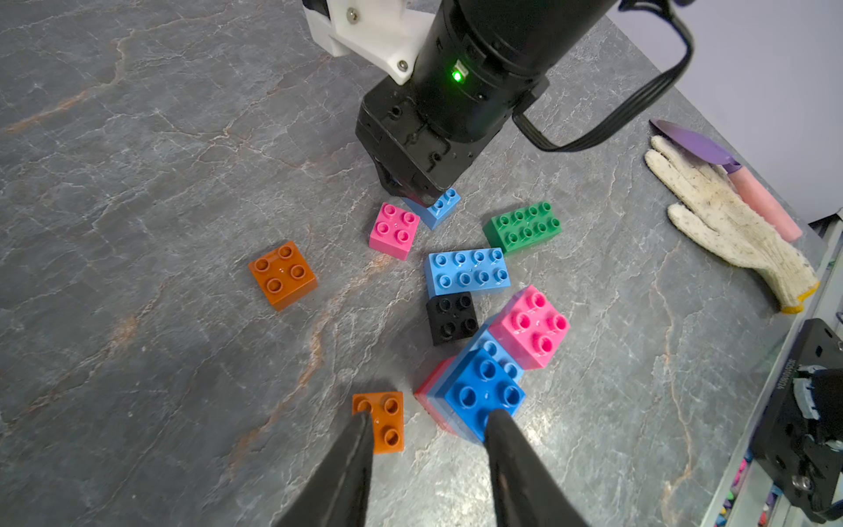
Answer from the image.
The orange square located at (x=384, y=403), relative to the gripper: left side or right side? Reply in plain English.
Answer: Relative to the gripper, the orange square located at (x=384, y=403) is on the left.
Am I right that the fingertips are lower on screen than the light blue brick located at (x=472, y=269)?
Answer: Yes.
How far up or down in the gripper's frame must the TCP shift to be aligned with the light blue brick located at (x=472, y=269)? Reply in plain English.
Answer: The up/down move of the end effector in its own frame that lines it up with the light blue brick located at (x=472, y=269) is 25 mm down.
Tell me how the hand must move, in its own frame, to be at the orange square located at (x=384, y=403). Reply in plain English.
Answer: The TCP reaches the orange square located at (x=384, y=403) after a tool-frame translation of 25 mm left, 69 mm down and 64 mm forward.
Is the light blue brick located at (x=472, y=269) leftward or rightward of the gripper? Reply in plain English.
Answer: Horizontally, the light blue brick located at (x=472, y=269) is offset from the gripper to the right.
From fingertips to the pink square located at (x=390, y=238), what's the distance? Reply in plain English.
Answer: The gap between the jaw tips and the pink square located at (x=390, y=238) is about 150 mm.
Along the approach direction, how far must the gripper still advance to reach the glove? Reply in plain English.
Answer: Projected onto the approach axis, the distance from the fingertips to the glove comes to 268 mm.
